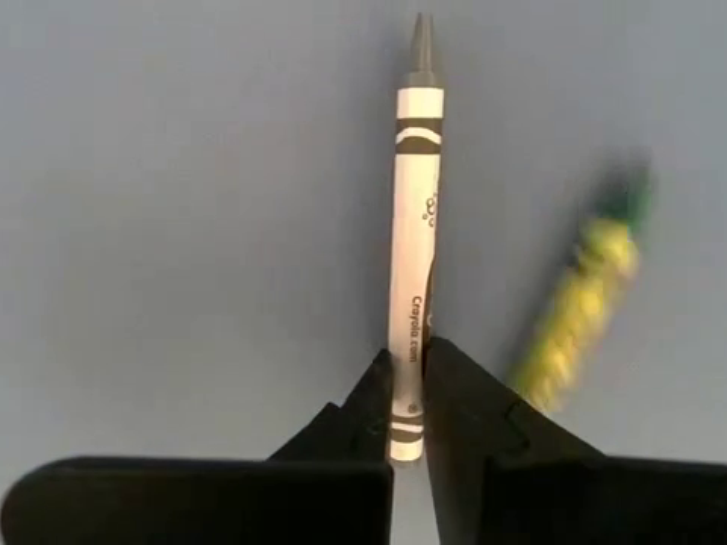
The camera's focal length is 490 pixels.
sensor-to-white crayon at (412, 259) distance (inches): 3.7
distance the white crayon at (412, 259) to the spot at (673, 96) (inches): 2.4
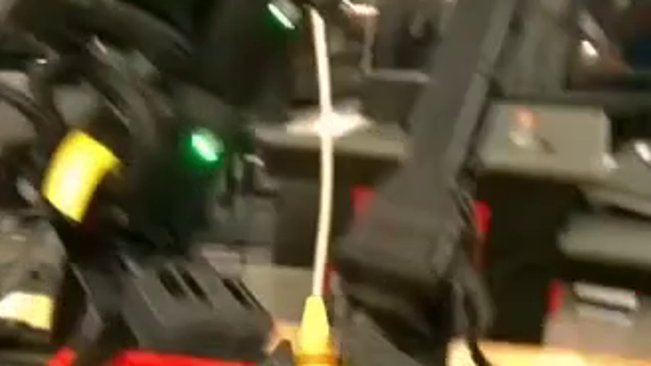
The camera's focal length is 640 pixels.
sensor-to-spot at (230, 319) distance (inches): 9.0
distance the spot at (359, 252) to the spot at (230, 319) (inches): 7.6
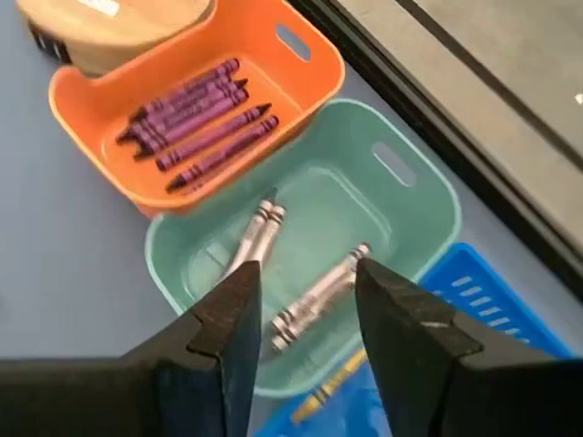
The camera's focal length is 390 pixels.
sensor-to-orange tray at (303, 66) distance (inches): 10.5
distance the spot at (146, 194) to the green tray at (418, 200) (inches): 6.6
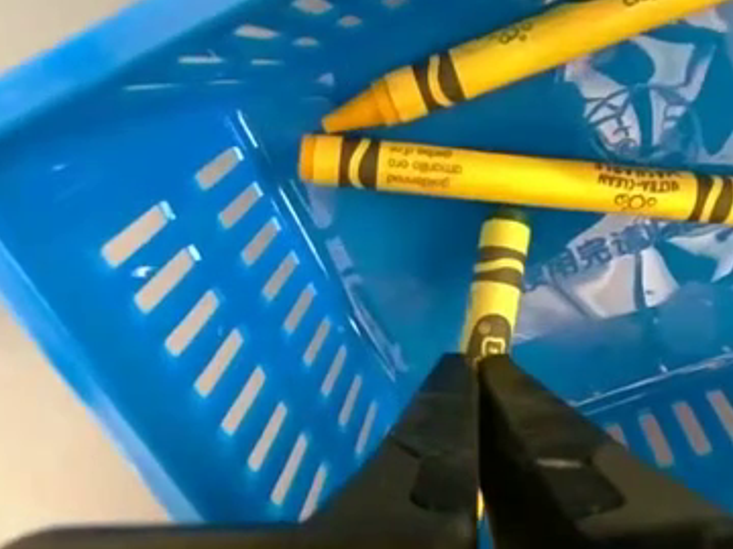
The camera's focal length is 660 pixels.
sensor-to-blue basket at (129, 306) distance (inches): 3.2
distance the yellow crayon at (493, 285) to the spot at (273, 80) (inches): 2.0
